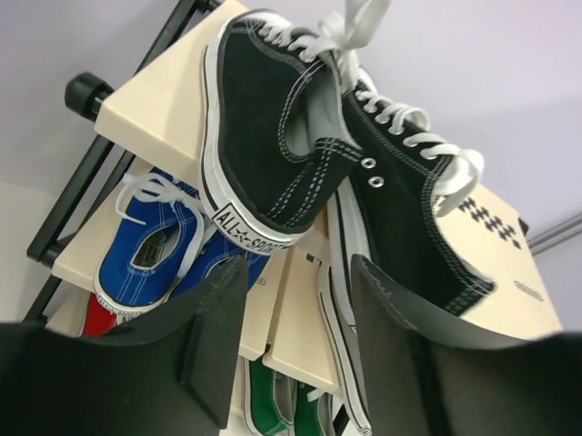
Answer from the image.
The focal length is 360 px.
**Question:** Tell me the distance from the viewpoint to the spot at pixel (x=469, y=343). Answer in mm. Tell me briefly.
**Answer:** Relative to the camera, the spot at pixel (x=469, y=343) sits at a depth of 61 mm.

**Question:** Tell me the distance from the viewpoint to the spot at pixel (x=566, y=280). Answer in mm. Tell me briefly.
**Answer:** Relative to the camera, the spot at pixel (x=566, y=280) sits at a depth of 790 mm.

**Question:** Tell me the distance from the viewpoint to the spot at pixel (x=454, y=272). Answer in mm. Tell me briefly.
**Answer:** Relative to the camera, the spot at pixel (x=454, y=272) sits at a depth of 161 mm.

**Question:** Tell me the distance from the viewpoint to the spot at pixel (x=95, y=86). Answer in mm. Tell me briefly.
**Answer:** Relative to the camera, the spot at pixel (x=95, y=86) sits at a depth of 202 mm.

